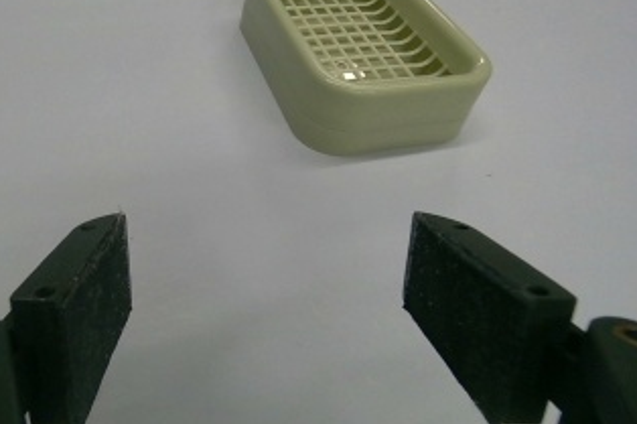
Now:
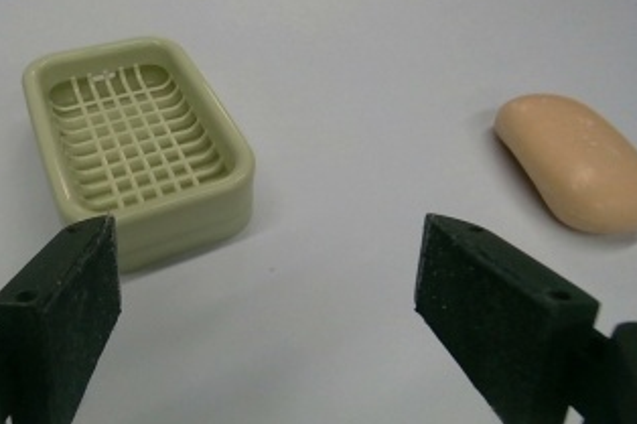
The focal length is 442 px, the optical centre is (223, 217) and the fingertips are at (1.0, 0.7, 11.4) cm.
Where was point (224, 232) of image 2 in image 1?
[441, 134]
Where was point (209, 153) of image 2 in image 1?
[429, 61]
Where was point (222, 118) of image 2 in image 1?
[448, 27]
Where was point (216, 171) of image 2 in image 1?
[436, 77]
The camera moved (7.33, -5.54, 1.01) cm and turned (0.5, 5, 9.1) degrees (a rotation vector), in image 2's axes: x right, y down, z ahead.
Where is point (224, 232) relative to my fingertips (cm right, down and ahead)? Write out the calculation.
Same point in image 1: (441, 134)
Lens distortion: small
Corrected for the turn = (441, 134) rotated by (-0.5, -5, -9.1) degrees = (380, 112)
Disparity in x = 380 − 224 = 156 px
Pixels from centre = 380 − 223 = 157 px
Depth = (focal length × move right − pixels from centre × move ahead) ÷ disparity = (442 × 7.33 − 157 × 1.01) ÷ 156 = (3239.86 − 158.57) ÷ 156 = 3081.29 ÷ 156 = 19.8 cm
Right of the camera = (x − centre x) × depth ÷ focal length = (224 − 223) × 19.8 ÷ 442 = 0.0 cm
Down from the camera = (y − centre y) × depth ÷ focal length = (232 − 217) × 19.8 ÷ 442 = 0.7 cm
Offset = (right, down, depth) − fingertips = (0.0, 0.7, 19.8) − (1.0, 0.7, 11.4) = (-1.0, 0.0, 8.4) cm
If I closed now, would that point be between the fingertips? no
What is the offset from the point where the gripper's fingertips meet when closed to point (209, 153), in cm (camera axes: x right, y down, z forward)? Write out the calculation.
Same point in image 1: (429, 61)
Lens distortion: small
Corrected for the turn = (429, 61) rotated by (-0.5, -5, -9.1) degrees = (358, 44)
Disparity in x = 358 − 209 = 149 px
Pixels from centre = 358 − 223 = 135 px
Depth = (focal length × move right − pixels from centre × move ahead) ÷ disparity = (442 × 7.33 − 135 × 1.01) ÷ 149 = (3239.86 − 136.35) ÷ 149 = 3103.51 ÷ 149 = 20.8 cm
Right of the camera = (x − centre x) × depth ÷ focal length = (209 − 223) × 20.8 ÷ 442 = -0.7 cm
Down from the camera = (y − centre y) × depth ÷ focal length = (153 − 217) × 20.8 ÷ 442 = -3.0 cm
Offset = (right, down, depth) − fingertips = (-0.7, -3.0, 20.8) − (1.0, 0.7, 11.4) = (-1.7, -3.7, 9.4) cm
If I closed now, would that point be between the fingertips? no
